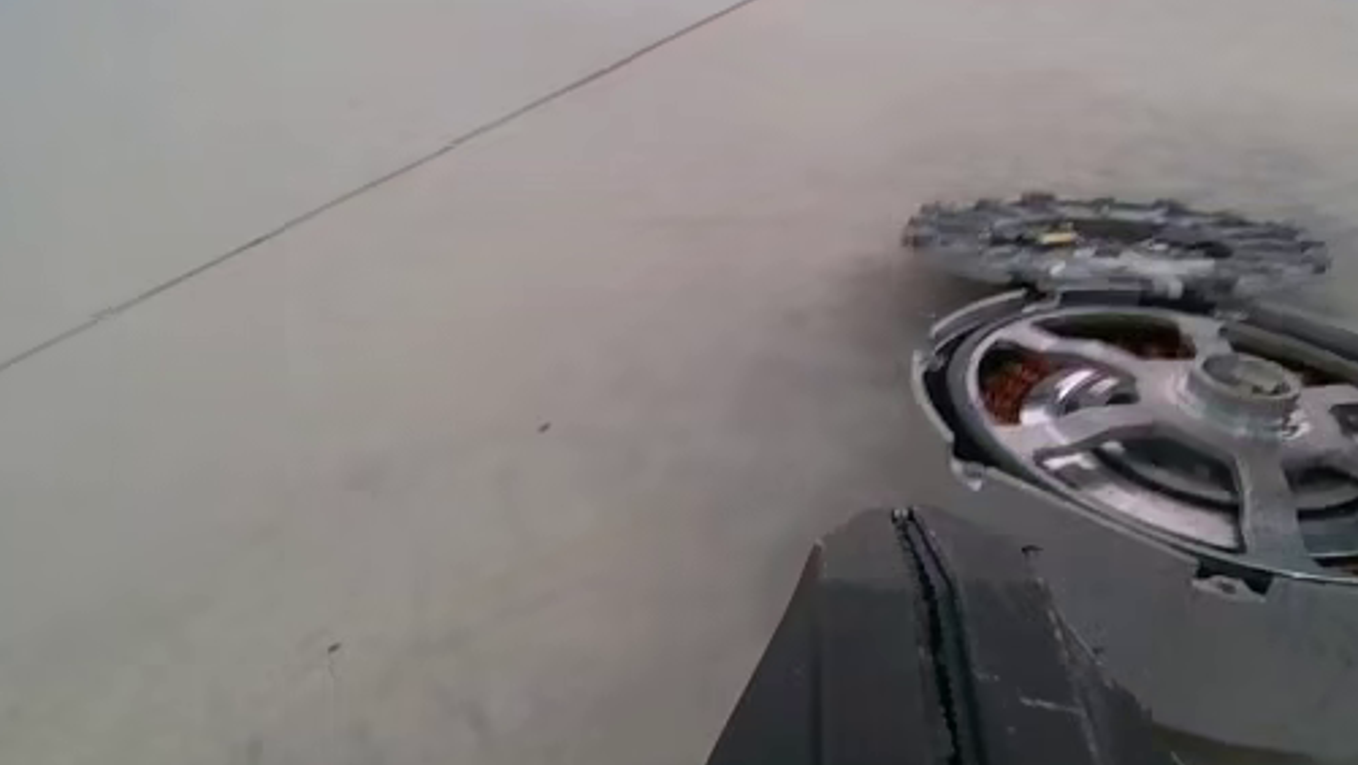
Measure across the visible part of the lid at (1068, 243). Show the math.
Physical size ≈ 10.1 cm
Edge pixels: (904, 233), (1328, 260)
Size in the image = √((1328 − 904)² + (260 − 233)²) = 425 px
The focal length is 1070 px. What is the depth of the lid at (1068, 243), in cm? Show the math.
Distance = focal length × physical size / size in the image = 1070 × 10.1 / 425 = 25.4 cm
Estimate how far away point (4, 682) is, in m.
0.176
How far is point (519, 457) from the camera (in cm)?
21.4
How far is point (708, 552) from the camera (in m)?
0.191
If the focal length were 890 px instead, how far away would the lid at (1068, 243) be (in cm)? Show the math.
Distance = focal length × physical size / size in the image = 890 × 10.1 / 425 = 21.2 cm
